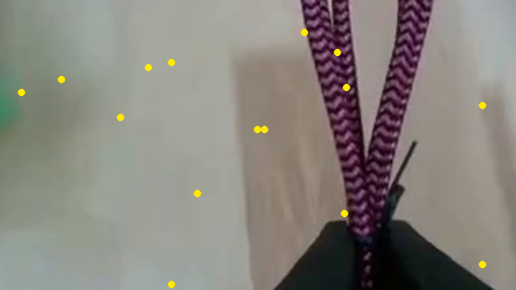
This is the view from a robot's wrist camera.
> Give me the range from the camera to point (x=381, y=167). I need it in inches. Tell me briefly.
Roughly 3.8 in.
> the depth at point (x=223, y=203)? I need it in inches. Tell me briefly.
About 7.7 in from the camera.
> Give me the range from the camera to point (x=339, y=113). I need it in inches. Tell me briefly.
3.9 in, roughly.
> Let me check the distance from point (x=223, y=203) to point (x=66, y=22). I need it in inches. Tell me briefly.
About 3.9 in apart.
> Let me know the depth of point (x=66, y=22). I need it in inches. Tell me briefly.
Somewhere near 8.8 in.
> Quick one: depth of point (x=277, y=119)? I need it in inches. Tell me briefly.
Depth: 8.0 in.
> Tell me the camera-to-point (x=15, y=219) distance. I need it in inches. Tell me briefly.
7.9 in.
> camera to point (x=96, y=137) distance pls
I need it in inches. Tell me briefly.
Approximately 8.2 in.
